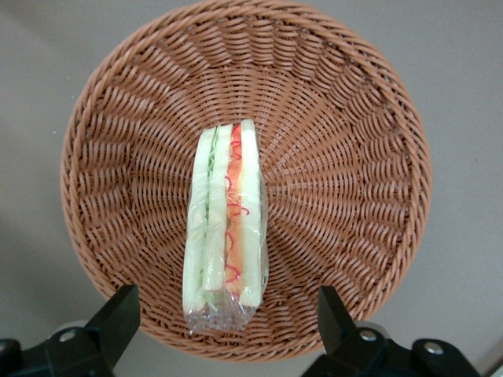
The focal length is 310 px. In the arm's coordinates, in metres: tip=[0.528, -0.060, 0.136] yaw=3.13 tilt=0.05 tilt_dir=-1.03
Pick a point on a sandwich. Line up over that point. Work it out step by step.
Sandwich: at (224, 228)
Going straight down, the gripper lands at: (233, 276)
Gap right in the picture ≈ -0.007 m
Gap up in the picture ≈ 0.025 m
Picture right, in the arm's axes = (cos(yaw), sin(yaw)) = (cos(3.13), sin(3.13)) = (-1.000, 0.012)
Picture up, in the arm's axes = (-sin(yaw), cos(yaw)) = (-0.012, -1.000)
Move = gap right × picture right + gap up × picture up = -0.007 × (-1.000, 0.012) + 0.025 × (-0.012, -1.000) = (0.007, -0.025) m
Target = tip + move = (0.528, -0.060) + (0.007, -0.025) = (0.535, -0.085) m
Distance to move = √(0.007² + (-0.025)²) = 0.026 m
Lined up to begin with (within 0.02 m)? 0.026 ≥ 0.02, so no
